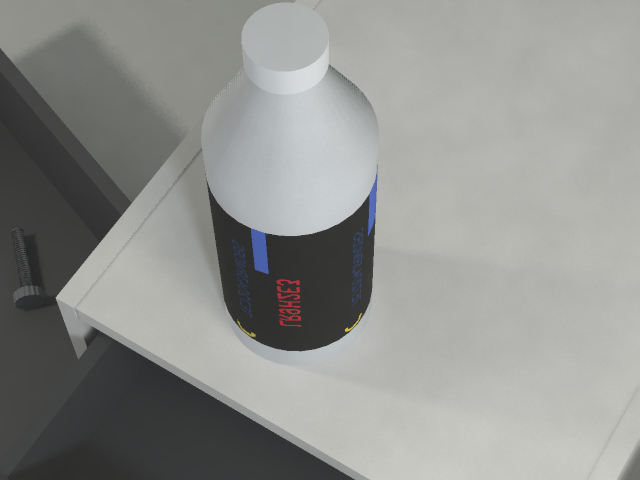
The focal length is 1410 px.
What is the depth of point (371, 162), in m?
0.523
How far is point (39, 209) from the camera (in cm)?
115.8
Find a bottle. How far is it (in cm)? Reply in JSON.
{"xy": [292, 192], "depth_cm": 51.0}
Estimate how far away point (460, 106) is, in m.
0.700
